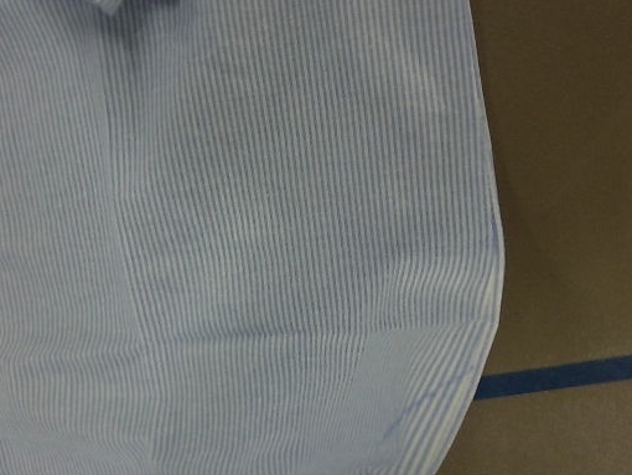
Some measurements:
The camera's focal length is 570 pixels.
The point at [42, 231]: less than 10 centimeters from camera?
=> No
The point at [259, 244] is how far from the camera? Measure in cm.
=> 23.4 centimeters
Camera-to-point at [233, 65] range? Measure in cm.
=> 22.2 centimeters
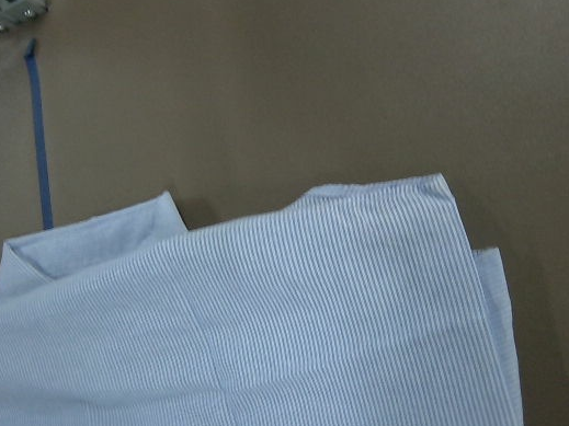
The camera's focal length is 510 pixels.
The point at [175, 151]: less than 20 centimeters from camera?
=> No
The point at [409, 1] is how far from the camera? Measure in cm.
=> 30.3 centimeters
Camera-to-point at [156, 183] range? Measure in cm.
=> 36.1 centimeters
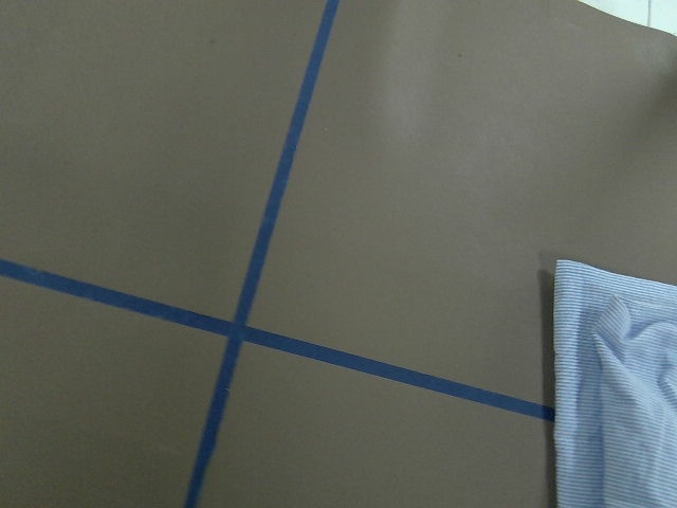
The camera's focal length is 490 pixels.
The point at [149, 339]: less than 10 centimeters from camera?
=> No
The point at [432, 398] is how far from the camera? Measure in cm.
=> 35.5 centimeters
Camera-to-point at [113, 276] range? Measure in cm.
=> 33.2 centimeters
